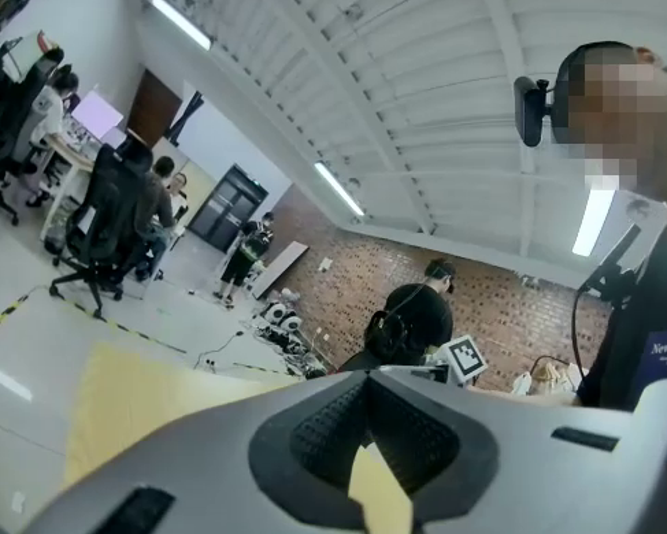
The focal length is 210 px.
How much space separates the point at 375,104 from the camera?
160.3cm

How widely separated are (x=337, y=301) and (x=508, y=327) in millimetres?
2545

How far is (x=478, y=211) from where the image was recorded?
1866 mm

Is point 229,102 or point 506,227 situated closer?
point 506,227

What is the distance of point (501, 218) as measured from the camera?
5.614 ft

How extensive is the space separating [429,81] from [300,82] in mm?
1404

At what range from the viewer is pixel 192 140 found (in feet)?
12.503

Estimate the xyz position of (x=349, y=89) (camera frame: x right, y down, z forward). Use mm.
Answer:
(103, -1624, 1550)

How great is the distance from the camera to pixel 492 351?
1836 mm

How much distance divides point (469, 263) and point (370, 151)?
6.360 ft

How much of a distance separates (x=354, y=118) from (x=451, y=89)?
3.416 ft

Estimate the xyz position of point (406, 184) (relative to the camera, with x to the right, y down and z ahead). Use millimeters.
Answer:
(812, -956, 2170)

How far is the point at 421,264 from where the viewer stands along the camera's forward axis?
2866 mm

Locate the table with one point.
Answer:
[128,396]

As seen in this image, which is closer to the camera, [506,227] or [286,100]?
[506,227]

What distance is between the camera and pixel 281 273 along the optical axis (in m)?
4.590

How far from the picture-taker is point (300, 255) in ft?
14.962

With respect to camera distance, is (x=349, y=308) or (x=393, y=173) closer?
(x=393, y=173)
